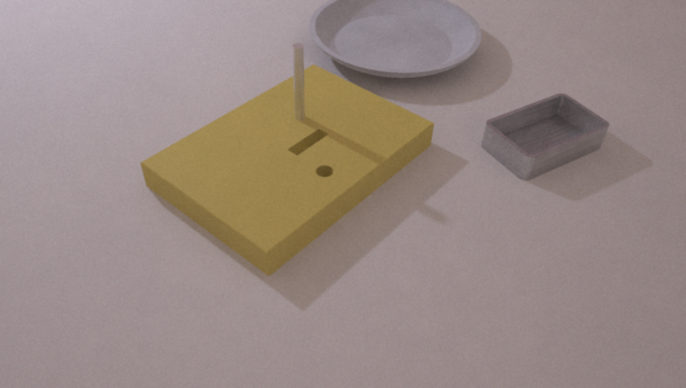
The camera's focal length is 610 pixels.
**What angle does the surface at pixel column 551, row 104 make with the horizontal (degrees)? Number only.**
89

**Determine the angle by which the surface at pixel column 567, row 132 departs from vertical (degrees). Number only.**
90

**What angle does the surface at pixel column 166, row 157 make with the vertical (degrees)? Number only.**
90

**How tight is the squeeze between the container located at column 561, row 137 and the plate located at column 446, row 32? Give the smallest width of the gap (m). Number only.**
0.063

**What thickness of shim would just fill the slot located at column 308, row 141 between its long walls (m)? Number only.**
0.008

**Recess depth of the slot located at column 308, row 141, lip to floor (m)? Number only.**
0.008

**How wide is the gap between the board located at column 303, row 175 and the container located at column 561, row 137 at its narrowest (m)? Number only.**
0.033

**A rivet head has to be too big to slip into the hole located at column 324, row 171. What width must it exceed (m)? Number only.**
0.010

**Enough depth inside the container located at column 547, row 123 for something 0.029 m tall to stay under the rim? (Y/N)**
N

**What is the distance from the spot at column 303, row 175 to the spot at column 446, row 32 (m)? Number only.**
0.222

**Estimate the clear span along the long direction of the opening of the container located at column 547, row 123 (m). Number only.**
0.065

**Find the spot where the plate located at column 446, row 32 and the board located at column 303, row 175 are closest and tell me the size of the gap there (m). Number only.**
0.017

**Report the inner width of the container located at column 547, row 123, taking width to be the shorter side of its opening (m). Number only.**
0.037

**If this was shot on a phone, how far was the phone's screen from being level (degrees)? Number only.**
47

